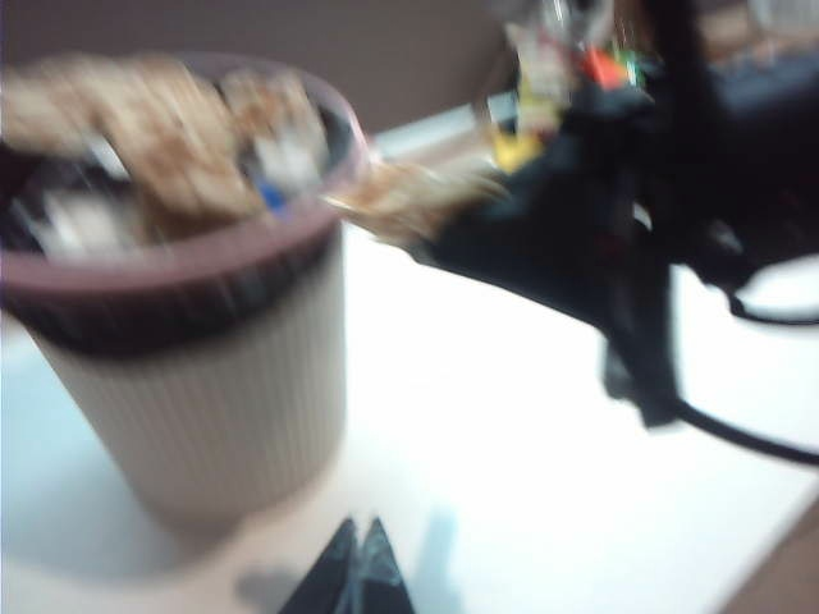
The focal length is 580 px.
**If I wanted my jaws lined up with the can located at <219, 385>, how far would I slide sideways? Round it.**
0.11 meters to the left.

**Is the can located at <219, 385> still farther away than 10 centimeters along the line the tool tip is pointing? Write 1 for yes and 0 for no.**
1

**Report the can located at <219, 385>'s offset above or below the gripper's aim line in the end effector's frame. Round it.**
0.13 meters down.

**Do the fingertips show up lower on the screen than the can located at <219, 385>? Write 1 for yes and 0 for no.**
1.

